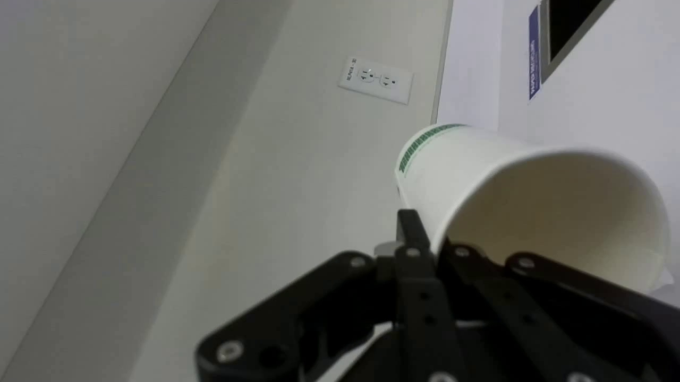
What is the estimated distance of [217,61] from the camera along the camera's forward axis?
63.6cm

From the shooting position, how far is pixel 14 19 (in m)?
0.330

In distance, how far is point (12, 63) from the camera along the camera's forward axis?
340mm

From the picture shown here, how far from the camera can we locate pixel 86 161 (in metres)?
0.464

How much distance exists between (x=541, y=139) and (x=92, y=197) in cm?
55.0

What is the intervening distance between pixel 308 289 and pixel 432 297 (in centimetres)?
3.3

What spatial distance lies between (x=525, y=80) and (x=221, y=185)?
451 millimetres

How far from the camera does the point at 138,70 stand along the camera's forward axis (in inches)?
20.28

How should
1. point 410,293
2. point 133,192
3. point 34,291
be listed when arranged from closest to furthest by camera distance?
point 410,293 → point 34,291 → point 133,192

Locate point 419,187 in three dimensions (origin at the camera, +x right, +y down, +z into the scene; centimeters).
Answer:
(3.4, -0.2, 17.4)

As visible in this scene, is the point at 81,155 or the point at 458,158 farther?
the point at 81,155

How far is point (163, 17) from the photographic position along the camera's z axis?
1.756 ft

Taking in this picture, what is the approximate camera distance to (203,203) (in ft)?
1.772

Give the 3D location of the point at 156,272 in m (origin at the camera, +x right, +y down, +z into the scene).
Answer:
(-0.238, 0.102, 0.495)

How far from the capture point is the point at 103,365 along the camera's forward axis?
447 mm

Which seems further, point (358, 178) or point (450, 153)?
point (358, 178)

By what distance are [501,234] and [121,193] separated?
0.497 meters

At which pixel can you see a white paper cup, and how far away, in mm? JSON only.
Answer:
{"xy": [456, 170], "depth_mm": 150}
